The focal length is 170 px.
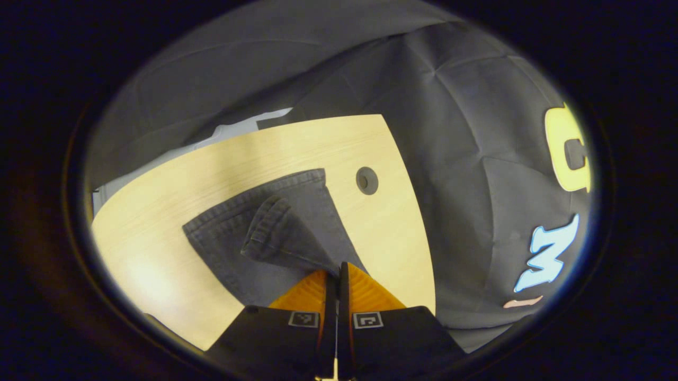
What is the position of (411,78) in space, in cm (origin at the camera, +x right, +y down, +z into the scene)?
(28.9, -50.4, 46.8)

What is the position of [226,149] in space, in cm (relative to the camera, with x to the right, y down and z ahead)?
(-17.0, -7.5, 21.3)

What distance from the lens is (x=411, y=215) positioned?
447 millimetres

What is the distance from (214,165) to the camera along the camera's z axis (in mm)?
200

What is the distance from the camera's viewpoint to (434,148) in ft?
1.728

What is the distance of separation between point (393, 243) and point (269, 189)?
0.323 m

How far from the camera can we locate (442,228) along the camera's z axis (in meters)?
0.595

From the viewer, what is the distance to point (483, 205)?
434mm

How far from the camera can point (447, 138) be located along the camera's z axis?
0.476 metres

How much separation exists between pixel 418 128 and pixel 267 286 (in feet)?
2.265

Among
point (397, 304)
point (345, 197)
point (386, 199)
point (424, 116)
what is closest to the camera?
point (397, 304)

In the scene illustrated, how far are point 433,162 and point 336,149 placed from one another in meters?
0.419

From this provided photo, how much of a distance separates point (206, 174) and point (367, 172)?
12.36 inches

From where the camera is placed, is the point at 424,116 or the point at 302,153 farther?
the point at 424,116

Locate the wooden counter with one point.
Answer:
(159, 211)

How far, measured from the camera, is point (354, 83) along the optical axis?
68.4cm

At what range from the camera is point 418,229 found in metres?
0.464

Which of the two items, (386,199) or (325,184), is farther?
(386,199)
